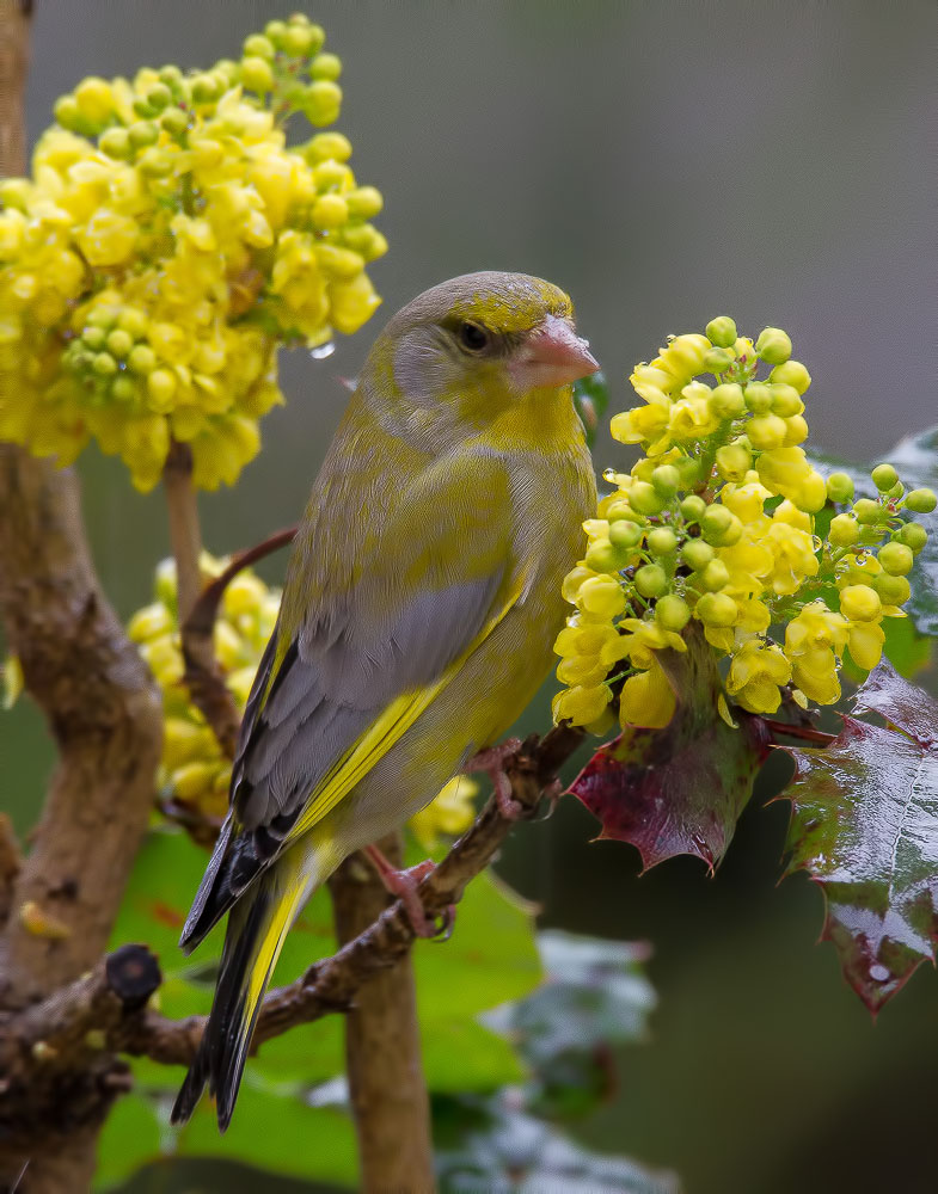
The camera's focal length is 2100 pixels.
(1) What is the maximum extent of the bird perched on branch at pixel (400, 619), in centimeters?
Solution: 14.0 centimeters
